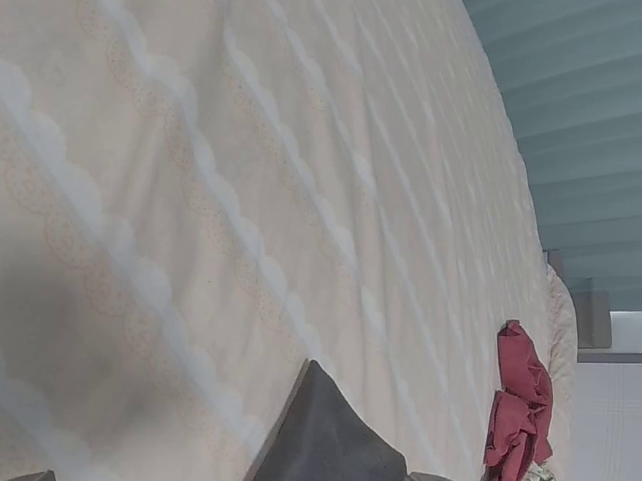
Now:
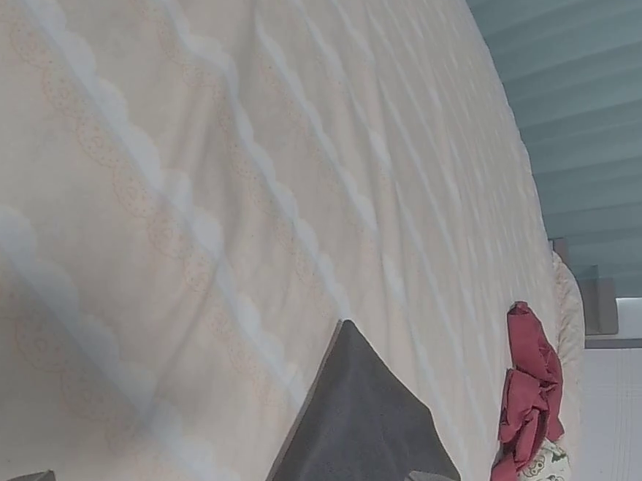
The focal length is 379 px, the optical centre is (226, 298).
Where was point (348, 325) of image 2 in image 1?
[313, 367]
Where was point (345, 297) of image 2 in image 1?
[316, 337]
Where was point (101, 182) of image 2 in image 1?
[31, 232]
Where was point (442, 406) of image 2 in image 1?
[422, 439]
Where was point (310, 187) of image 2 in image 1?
[280, 221]
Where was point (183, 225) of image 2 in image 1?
[126, 276]
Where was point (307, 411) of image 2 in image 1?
[268, 464]
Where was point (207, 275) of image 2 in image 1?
[154, 329]
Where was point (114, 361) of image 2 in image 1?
[46, 428]
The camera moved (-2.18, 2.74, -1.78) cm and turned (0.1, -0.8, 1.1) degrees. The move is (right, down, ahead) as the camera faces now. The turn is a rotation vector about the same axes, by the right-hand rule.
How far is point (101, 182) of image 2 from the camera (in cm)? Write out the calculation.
Match in image 1: (31, 232)
Lens distortion: too large to triangulate
Depth by eye ≈ 16.2 cm
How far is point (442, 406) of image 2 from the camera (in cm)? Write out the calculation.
Match in image 1: (422, 439)
Lens distortion: too large to triangulate
Depth by eye ≈ 38.5 cm
